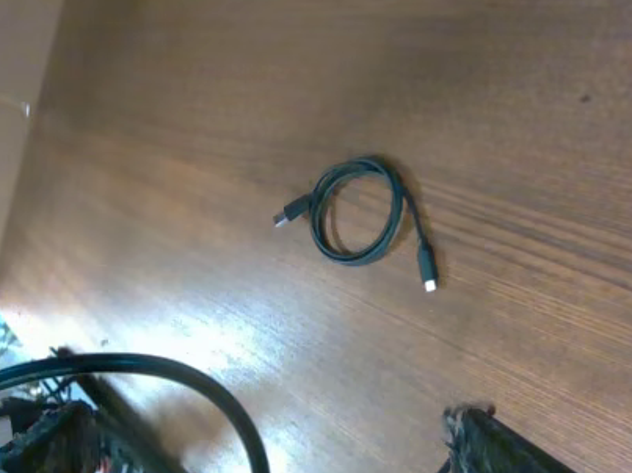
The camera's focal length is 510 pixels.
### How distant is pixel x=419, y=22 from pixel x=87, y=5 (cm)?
67.9cm

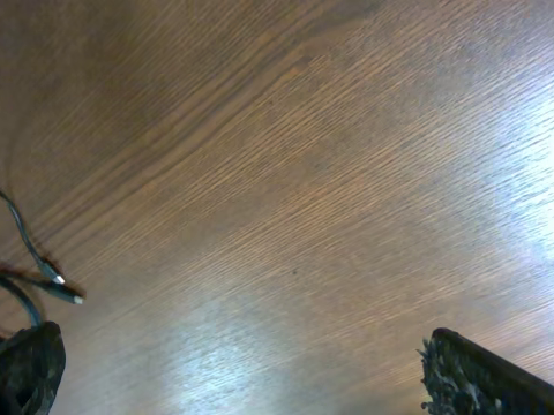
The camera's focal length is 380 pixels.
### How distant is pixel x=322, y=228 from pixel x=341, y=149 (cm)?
5.6cm

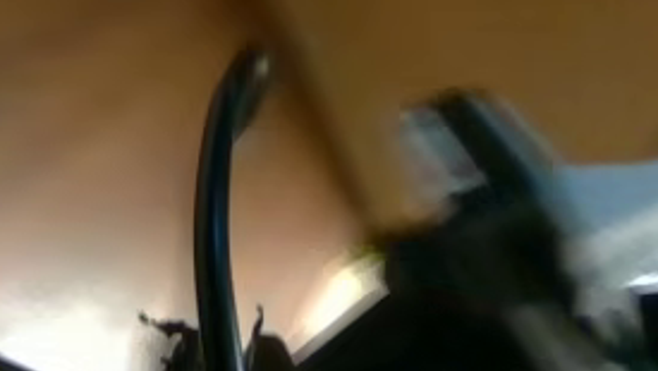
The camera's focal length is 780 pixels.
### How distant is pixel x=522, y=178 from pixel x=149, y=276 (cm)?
51.8cm

